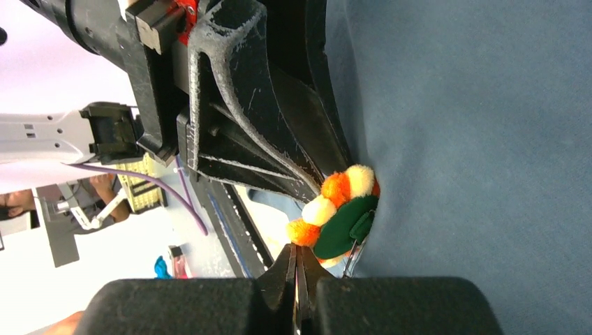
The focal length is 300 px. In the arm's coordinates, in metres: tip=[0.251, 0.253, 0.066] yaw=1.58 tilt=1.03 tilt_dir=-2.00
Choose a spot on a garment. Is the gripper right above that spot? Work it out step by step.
Garment: pixel (475, 139)
Going straight down, the gripper lands at: (373, 215)
Error right in the image ~ 0.047 m
Error up in the image ~ 0.056 m
Image right, in the arm's axes = (cos(yaw), sin(yaw)) = (cos(1.58), sin(1.58)) = (-0.009, 1.000)
Image up, in the arm's axes = (-sin(yaw), cos(yaw)) = (-1.000, -0.009)
Move = error right * image right + error up * image up = 0.047 * (-0.009, 1.000) + 0.056 * (-1.000, -0.009) = (-0.056, 0.046) m
Target = tip + move = (0.251, 0.253) + (-0.056, 0.046) = (0.195, 0.299) m
Distance to move = sqrt((-0.056)**2 + 0.046**2) = 0.072 m
Lined up (within 0.02 m)? 0.072 >= 0.02, so no
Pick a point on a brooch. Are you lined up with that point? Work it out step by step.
Brooch: pixel (342, 209)
Going straight down, the gripper lands at: (373, 215)
Error right in the image ~ 0.010 m, ignoring height (the point only appears left of the landing spot because of the viewpoint)
Error up in the image ~ 0.019 m
Image right, in the arm's axes = (cos(yaw), sin(yaw)) = (cos(1.58), sin(1.58)) = (-0.009, 1.000)
Image up, in the arm's axes = (-sin(yaw), cos(yaw)) = (-1.000, -0.009)
Move = error right * image right + error up * image up = 0.010 * (-0.009, 1.000) + 0.019 * (-1.000, -0.009) = (-0.019, 0.010) m
Target = tip + move = (0.251, 0.253) + (-0.019, 0.010) = (0.232, 0.263) m
Distance to move = sqrt((-0.019)**2 + 0.010**2) = 0.021 m
Lined up (within 0.02 m)? 0.021 >= 0.02, so no
